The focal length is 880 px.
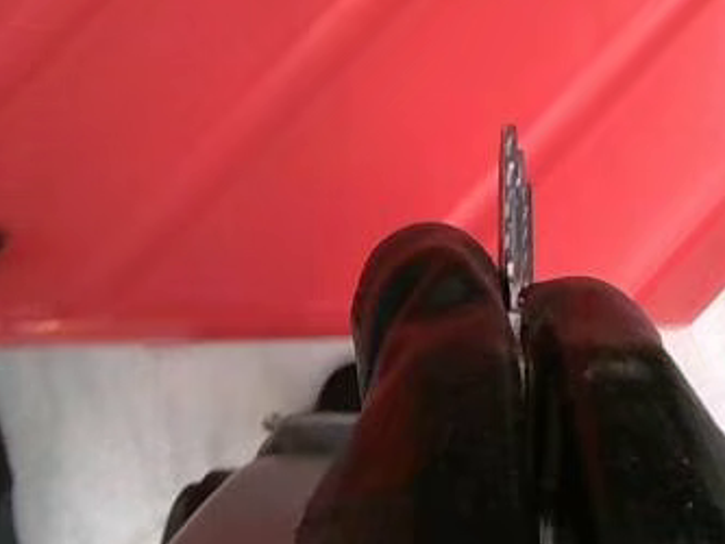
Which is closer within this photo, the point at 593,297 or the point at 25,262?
the point at 593,297

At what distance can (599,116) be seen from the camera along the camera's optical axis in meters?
0.19

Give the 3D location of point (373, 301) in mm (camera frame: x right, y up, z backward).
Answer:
(1, -3, -93)

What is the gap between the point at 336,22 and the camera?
190 millimetres

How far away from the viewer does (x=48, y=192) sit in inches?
7.66

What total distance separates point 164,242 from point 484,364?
0.446 ft

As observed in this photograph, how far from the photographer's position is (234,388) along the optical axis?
24.88 inches

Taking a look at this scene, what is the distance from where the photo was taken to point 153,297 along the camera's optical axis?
0.19m

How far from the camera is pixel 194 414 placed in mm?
635

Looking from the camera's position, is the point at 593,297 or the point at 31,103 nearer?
the point at 593,297

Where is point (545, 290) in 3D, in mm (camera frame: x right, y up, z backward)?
(19, -2, -92)

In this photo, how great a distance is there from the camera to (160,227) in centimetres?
19.3

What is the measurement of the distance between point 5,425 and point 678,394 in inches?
25.53

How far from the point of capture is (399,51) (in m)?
0.19

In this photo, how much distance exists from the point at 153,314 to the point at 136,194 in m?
0.03

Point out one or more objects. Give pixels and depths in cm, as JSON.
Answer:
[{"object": "red plastic stool", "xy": [295, 7], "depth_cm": 19.0}]
